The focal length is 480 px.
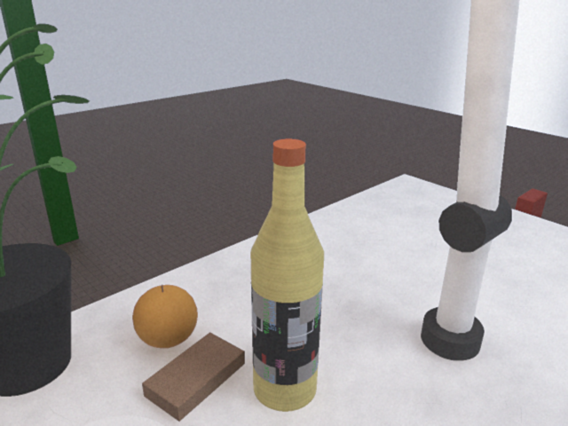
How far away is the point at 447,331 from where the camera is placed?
0.61 m

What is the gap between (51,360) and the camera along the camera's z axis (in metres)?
0.56

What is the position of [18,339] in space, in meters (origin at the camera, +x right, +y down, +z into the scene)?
(-0.284, 0.135, 0.511)

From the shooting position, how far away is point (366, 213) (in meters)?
1.00

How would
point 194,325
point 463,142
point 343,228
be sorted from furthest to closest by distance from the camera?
point 343,228 → point 194,325 → point 463,142

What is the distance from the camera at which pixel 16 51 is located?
1964 millimetres

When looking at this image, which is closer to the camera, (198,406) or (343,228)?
(198,406)

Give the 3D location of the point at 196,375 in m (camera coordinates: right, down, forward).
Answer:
(-0.101, 0.189, 0.555)

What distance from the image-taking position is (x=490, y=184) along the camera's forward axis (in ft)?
1.72

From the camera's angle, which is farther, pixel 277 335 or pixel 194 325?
pixel 194 325

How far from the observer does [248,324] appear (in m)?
0.67

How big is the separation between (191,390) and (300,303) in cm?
17.2

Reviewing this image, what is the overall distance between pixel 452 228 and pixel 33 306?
46.9 centimetres

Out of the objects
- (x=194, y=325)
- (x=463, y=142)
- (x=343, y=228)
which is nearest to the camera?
(x=463, y=142)

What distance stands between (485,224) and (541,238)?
1.562 feet

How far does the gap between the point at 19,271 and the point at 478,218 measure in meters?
0.52

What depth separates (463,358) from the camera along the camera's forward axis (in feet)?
1.99

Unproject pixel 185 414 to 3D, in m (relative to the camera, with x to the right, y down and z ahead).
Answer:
(-0.109, 0.222, 0.528)

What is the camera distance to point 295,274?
18.08 inches

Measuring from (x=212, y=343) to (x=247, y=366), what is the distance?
5.3 cm

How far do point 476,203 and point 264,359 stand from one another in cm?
29.1

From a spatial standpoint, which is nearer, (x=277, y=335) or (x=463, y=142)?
(x=277, y=335)

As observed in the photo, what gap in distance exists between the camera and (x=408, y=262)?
829 mm
